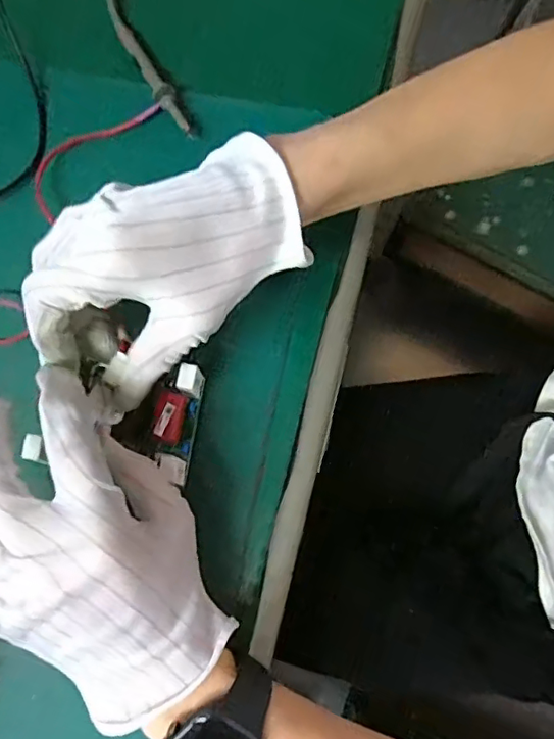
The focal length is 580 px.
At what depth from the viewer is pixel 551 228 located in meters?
1.027

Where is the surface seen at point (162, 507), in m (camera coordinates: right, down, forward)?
(-0.056, 0.070, 0.281)

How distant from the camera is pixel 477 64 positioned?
0.330 meters

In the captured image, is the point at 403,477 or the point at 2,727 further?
the point at 403,477

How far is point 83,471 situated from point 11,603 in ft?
0.215

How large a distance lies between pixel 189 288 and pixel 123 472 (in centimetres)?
9.4

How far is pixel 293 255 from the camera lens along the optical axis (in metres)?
0.290

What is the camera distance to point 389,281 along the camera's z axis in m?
1.142

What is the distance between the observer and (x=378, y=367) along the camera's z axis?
1.299m

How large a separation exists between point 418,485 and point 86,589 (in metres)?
0.385

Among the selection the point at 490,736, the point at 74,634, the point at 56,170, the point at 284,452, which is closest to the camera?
the point at 74,634

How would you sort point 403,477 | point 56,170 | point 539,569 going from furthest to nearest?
point 403,477
point 539,569
point 56,170

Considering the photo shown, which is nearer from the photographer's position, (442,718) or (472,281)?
(442,718)

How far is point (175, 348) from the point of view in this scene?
29.3 cm

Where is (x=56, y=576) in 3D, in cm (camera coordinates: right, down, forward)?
(-9.1, 8.6, 23.2)

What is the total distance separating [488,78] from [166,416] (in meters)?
0.251

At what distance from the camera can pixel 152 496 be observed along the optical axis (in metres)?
0.282

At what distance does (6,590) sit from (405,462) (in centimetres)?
40.1

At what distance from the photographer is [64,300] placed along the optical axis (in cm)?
26.3

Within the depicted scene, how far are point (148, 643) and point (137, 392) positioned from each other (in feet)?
0.402

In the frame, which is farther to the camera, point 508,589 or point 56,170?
point 508,589

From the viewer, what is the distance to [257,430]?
347mm

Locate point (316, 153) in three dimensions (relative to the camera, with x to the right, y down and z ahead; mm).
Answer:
(20, -101, 289)
